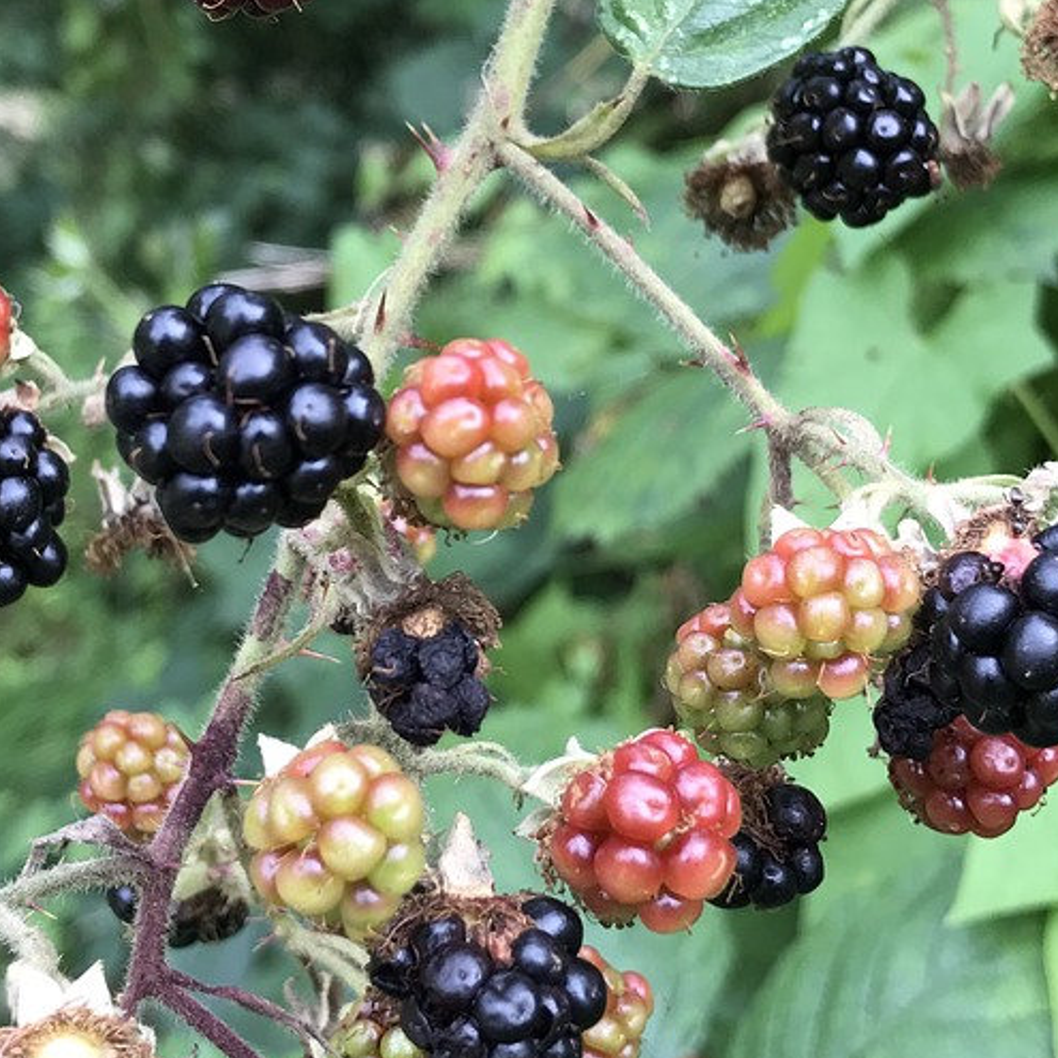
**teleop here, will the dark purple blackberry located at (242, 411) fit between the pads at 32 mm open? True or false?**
true

